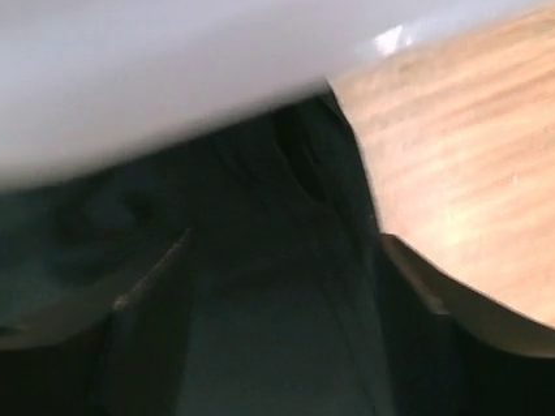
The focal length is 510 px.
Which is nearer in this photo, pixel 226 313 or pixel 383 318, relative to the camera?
pixel 383 318

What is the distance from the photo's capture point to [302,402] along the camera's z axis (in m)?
0.177

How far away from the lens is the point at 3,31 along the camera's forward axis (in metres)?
0.142

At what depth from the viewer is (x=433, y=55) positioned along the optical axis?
0.152 meters

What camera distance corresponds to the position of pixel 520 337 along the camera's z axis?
76 mm

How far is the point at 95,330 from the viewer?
79mm

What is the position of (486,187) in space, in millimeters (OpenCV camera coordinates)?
(69, -7, 164)

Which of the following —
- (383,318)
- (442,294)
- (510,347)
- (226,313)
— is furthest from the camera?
(226,313)

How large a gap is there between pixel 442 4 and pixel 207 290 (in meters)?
0.113

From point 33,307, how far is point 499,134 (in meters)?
0.157

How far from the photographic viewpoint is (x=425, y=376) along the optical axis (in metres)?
0.096

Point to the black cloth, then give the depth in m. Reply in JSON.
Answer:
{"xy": [266, 369], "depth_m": 0.172}

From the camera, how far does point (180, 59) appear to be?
0.146 m

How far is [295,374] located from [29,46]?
0.427 ft

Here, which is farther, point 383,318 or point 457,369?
point 383,318

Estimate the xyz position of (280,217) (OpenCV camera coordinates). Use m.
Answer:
(0.001, 0.003, 0.158)

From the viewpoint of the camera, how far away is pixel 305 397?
0.176 m
